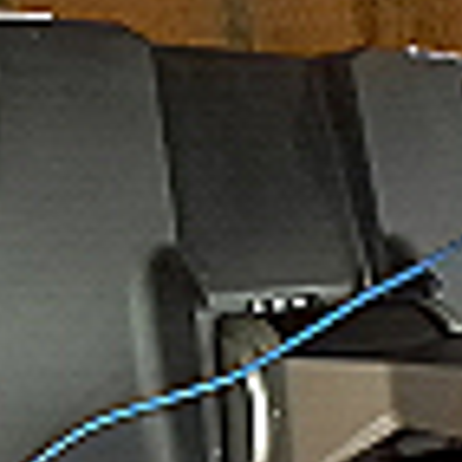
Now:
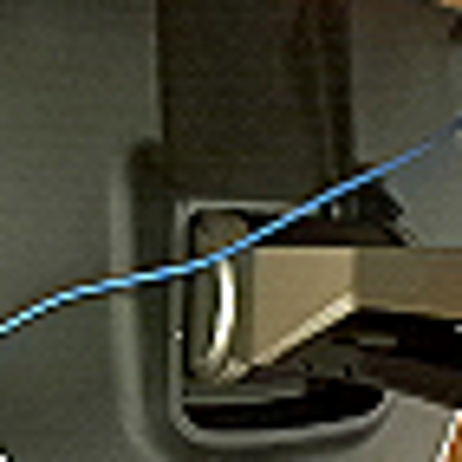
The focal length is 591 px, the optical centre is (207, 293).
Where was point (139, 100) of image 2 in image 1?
[152, 207]
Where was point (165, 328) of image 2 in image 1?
[202, 446]
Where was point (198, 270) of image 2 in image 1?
[226, 387]
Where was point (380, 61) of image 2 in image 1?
[394, 128]
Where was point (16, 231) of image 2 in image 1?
[40, 358]
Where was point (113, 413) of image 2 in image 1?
out of view
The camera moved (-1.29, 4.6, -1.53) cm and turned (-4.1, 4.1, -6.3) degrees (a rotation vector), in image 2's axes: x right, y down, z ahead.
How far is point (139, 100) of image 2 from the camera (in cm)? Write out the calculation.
Same point in image 1: (152, 207)
Lens distortion: small
Corrected for the turn = (152, 207) rotated by (4.1, -4.1, 6.3) degrees = (120, 154)
Shift in y = 154 - 100 = 54 px
Pixels from centre = 154 - 293 = -139 px
Depth = (focal length * move down - pixels from centre * move ahead) / shift = (591 * 4.6 - (-139) * (-1.53)) / 54 = (2718.6 - 212.67) / 54 = 2505.93 / 54 = 46.4 cm
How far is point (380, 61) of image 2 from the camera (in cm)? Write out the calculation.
Same point in image 1: (394, 128)
Lens distortion: small
Corrected for the turn = (394, 128) rotated by (4.1, -4.1, 6.3) degrees = (371, 105)
Shift in y = 105 - 61 = 44 px
Pixels from centre = 105 - 293 = -188 px
Depth = (focal length * move down - pixels from centre * move ahead) / shift = (591 * 4.6 - (-188) * (-1.53)) / 44 = (2718.6 - 287.64) / 44 = 2430.96 / 44 = 55.2 cm
